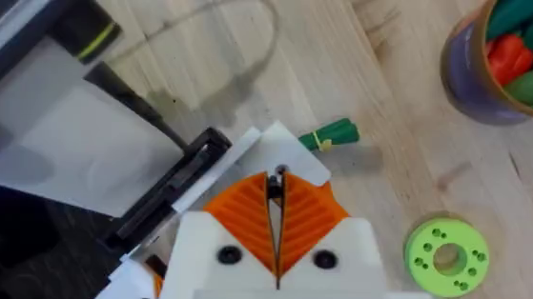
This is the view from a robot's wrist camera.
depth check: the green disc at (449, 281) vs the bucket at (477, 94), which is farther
My answer is the green disc.

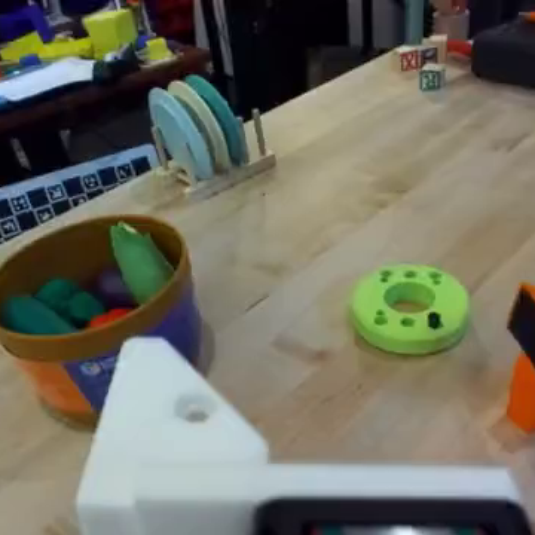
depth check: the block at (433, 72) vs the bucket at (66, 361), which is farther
My answer is the block.

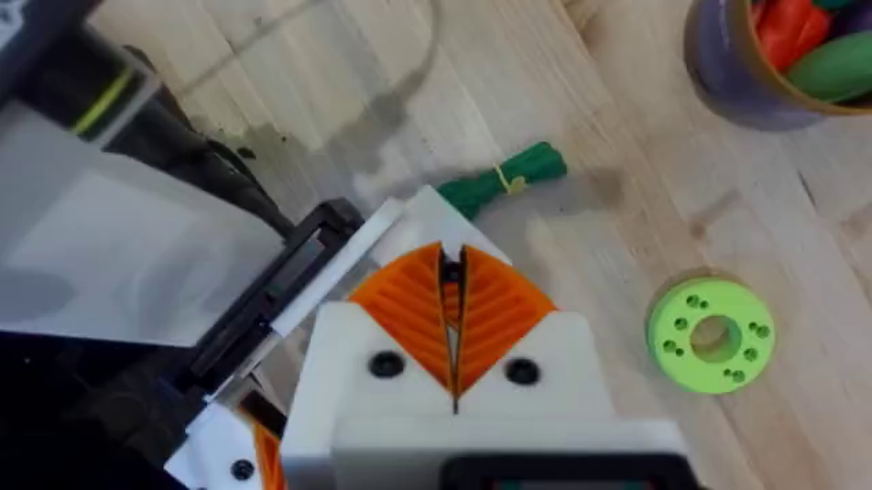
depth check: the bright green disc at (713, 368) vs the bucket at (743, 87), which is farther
My answer is the bright green disc.

